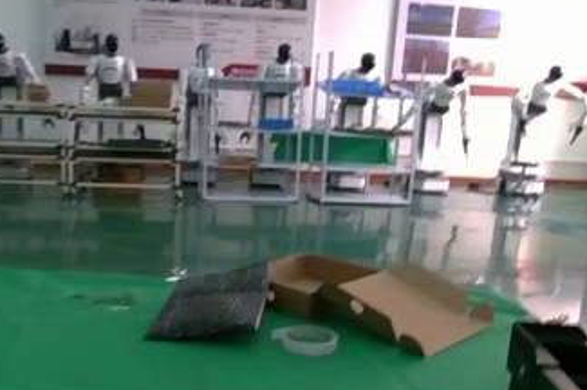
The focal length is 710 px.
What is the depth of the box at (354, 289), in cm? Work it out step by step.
Real size ≈ 40.5 cm
Edge pixels: (271, 263), (481, 330)
Apparent size = √((481 - 271)² + (330 - 263)²) = 220 px
Depth = focal length · real size / apparent size = 710 · 40.5 / 220 = 130.7 cm
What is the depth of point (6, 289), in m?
1.279
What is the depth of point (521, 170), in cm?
775.7
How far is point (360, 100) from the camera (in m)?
7.209
